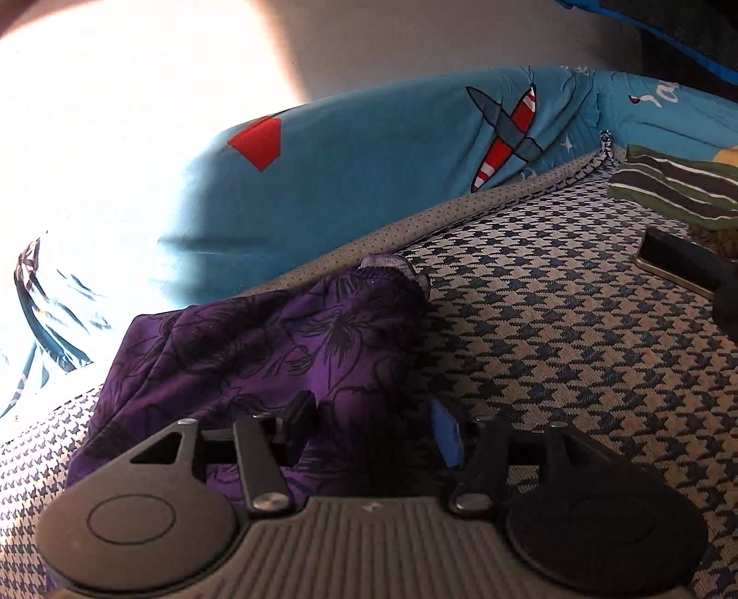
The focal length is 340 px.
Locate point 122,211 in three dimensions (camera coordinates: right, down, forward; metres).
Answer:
(-0.264, -0.116, 0.284)

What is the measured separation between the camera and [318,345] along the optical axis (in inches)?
8.12

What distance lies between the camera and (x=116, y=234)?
28.6 centimetres

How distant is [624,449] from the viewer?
143 millimetres

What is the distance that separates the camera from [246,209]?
32.3 cm

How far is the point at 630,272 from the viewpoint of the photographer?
23.5 cm

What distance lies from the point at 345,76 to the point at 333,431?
16.64 inches

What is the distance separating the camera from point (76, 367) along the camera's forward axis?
0.299m

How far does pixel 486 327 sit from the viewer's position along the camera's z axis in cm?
23.8

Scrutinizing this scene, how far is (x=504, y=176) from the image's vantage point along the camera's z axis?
0.388m

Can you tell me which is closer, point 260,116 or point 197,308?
point 197,308

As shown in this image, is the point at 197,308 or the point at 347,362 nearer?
the point at 347,362

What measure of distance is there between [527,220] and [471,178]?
0.305ft

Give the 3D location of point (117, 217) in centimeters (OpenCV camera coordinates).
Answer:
(-27.0, -11.0, 28.3)

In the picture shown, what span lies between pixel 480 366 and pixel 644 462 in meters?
0.125

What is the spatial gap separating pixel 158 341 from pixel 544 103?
21.32 inches

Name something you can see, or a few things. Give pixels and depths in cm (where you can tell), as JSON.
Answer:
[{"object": "purple garment", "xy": [258, 346], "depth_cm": 22.3}, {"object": "striped green cloth", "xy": [678, 194]}]
